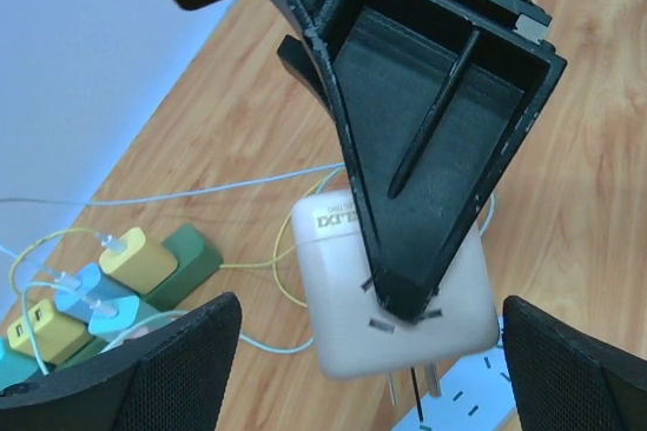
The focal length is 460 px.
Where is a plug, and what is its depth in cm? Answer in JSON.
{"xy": [136, 259], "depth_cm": 36.9}
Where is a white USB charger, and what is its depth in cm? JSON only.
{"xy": [361, 340], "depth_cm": 13.4}
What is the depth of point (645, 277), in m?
0.313
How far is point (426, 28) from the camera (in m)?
0.124
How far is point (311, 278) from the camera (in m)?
0.138
